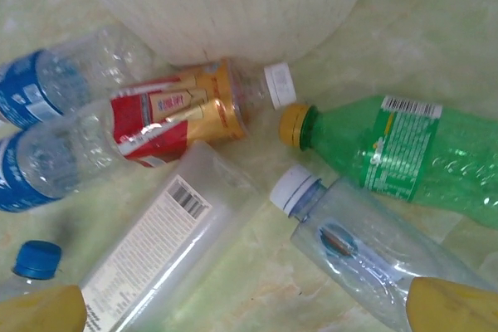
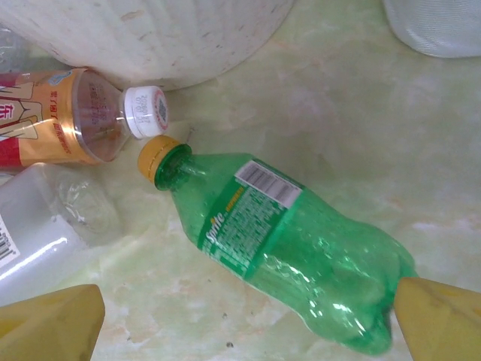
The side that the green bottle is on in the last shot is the right.
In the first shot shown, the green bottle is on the right.
